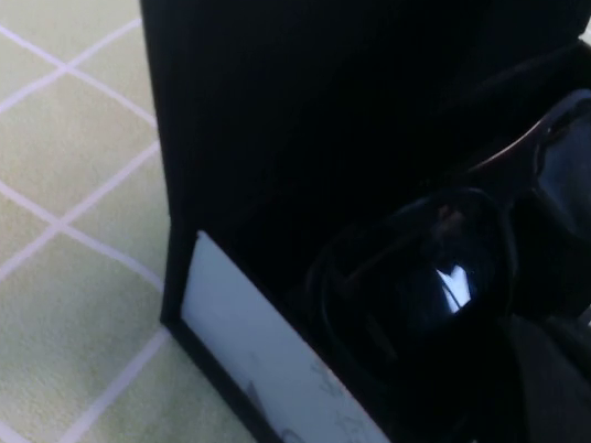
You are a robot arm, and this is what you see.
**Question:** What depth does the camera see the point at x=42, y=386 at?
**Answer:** ~137 mm

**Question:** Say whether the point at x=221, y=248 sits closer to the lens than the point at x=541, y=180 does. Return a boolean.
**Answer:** true

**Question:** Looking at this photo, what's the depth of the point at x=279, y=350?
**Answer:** ~117 mm

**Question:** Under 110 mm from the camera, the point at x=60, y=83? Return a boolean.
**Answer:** false

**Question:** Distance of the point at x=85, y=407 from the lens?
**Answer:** ~136 mm

